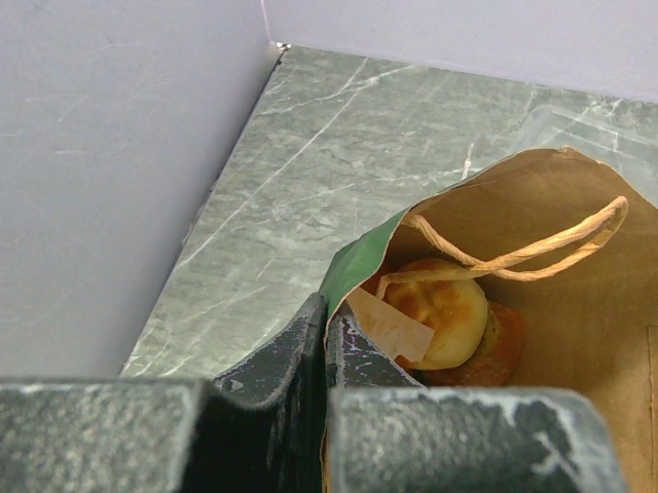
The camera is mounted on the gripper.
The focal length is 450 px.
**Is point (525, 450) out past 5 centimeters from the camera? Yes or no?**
no

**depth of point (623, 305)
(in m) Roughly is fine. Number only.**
0.21

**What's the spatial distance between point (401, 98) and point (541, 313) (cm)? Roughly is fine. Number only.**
40

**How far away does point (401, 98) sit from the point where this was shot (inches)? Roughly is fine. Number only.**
23

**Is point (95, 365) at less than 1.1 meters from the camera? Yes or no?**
yes

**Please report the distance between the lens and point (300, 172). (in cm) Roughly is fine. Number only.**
54

